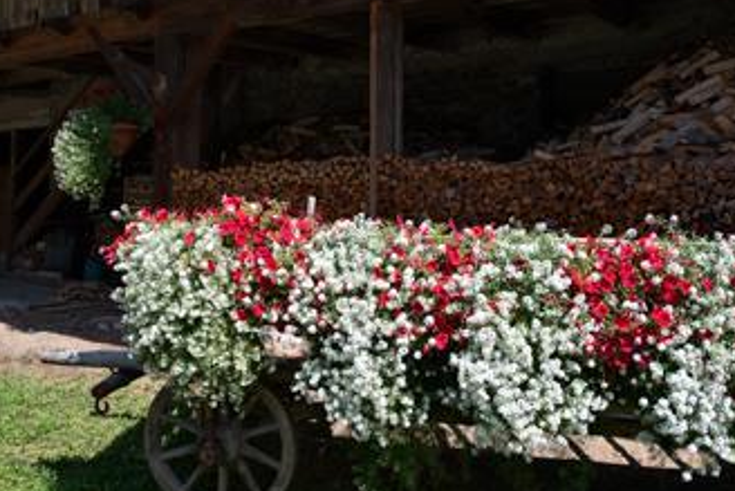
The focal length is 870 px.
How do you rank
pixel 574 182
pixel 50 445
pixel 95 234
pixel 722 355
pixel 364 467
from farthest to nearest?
pixel 95 234 → pixel 574 182 → pixel 50 445 → pixel 364 467 → pixel 722 355

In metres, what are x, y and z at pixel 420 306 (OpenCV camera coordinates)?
(0.22, 0.25, 3.60)

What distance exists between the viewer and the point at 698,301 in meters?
3.34

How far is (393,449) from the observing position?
3.74 metres

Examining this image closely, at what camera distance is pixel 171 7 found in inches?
329

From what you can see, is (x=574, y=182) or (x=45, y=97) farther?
(x=45, y=97)

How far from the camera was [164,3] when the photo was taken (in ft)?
27.5

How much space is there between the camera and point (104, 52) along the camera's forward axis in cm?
869

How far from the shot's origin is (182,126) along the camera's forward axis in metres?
8.40

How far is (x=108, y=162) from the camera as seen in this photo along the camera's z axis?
27.9 feet

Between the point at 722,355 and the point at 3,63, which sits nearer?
the point at 722,355

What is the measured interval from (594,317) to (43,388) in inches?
190

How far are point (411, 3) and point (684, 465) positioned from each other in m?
4.93

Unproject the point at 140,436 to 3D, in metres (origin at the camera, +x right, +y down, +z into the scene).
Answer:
(-1.39, 1.16, 5.44)

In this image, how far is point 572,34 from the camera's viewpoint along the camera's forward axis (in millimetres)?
9046

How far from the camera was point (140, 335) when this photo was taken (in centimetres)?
398

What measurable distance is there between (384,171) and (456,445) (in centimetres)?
319

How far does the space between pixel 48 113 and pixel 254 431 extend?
37.8 ft

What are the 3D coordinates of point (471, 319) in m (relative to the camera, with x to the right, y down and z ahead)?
(0.41, 0.29, 3.48)

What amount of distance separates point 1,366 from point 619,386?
236 inches

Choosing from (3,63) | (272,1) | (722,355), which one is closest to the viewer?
(722,355)

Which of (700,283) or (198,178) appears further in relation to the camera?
(198,178)

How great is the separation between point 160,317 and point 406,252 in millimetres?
1136
